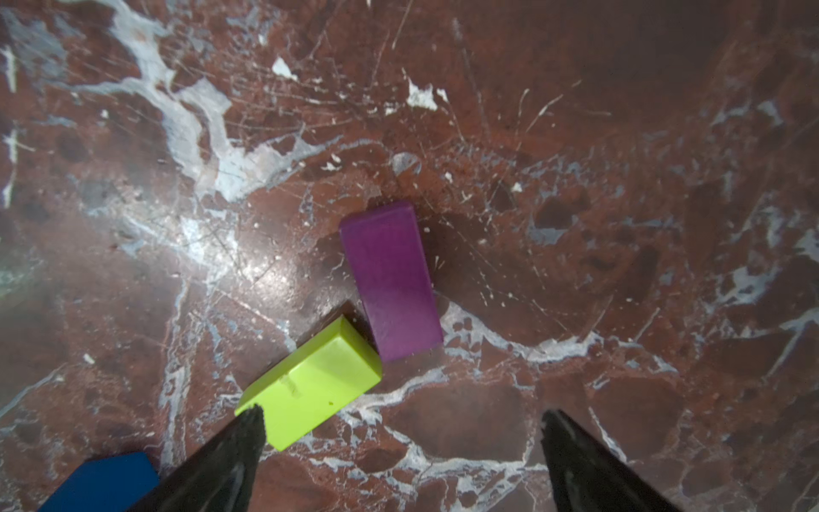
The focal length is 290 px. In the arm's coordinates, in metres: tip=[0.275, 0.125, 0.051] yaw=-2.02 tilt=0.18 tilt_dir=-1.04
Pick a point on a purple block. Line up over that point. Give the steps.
Purple block: at (379, 233)
Spot straight below the gripper: (395, 356)
Gap right in the image ≈ -0.006 m
Gap up in the image ≈ 0.052 m
Image right, in the arm's axes = (cos(yaw), sin(yaw)) = (cos(-2.02), sin(-2.02)) = (-0.434, -0.901)
Image up, in the arm's axes = (-sin(yaw), cos(yaw)) = (0.901, -0.434)
Move = gap right × image right + gap up × image up = -0.006 × (-0.434, -0.901) + 0.052 × (0.901, -0.434) = (0.049, -0.017) m
Target = tip + move = (0.275, 0.125) + (0.049, -0.017) = (0.324, 0.108) m
Distance to move = √(0.049² + (-0.017)²) = 0.052 m
Lined up before the move (within 0.02 m)? 0.052 ≥ 0.02, so no
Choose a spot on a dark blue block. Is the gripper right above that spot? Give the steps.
Dark blue block: at (106, 484)
Spot straight below the gripper: (395, 356)
Gap right in the image ≈ -0.137 m
Gap up in the image ≈ -0.061 m
Image right, in the arm's axes = (cos(yaw), sin(yaw)) = (cos(-2.02), sin(-2.02)) = (-0.434, -0.901)
Image up, in the arm's axes = (-sin(yaw), cos(yaw)) = (0.901, -0.434)
Move = gap right × image right + gap up × image up = -0.137 × (-0.434, -0.901) + (-0.061) × (0.901, -0.434) = (0.004, 0.150) m
Target = tip + move = (0.275, 0.125) + (0.004, 0.150) = (0.279, 0.275) m
Distance to move = √(0.004² + 0.150²) = 0.150 m
Lined up (within 0.02 m)? 0.150 ≥ 0.02, so no
